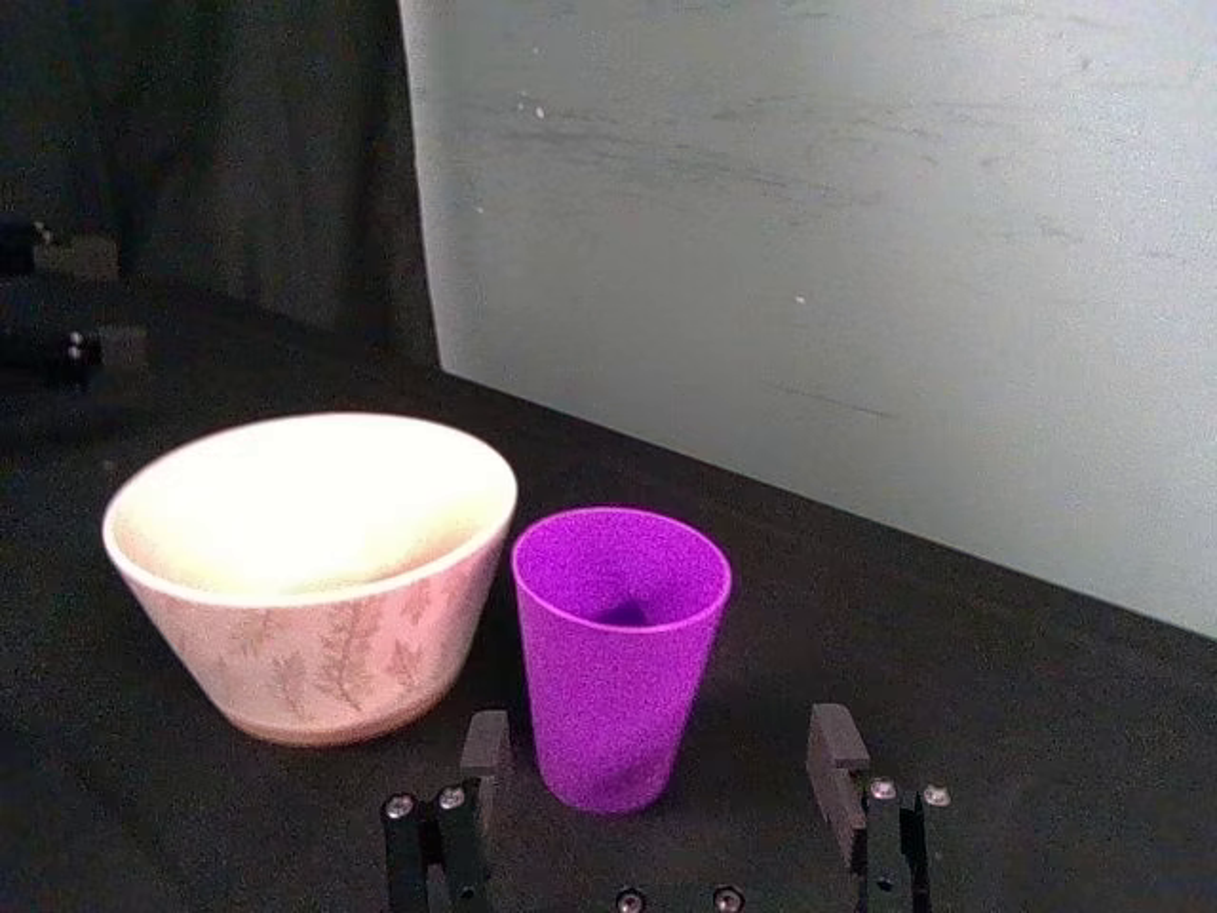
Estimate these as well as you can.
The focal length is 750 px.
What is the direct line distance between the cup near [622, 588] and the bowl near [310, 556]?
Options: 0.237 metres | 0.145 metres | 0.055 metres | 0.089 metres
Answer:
0.145 metres
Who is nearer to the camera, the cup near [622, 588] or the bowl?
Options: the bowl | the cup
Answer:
the cup
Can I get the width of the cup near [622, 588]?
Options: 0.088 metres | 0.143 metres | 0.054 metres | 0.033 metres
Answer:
0.054 metres
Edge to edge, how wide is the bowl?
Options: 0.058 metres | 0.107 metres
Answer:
0.107 metres
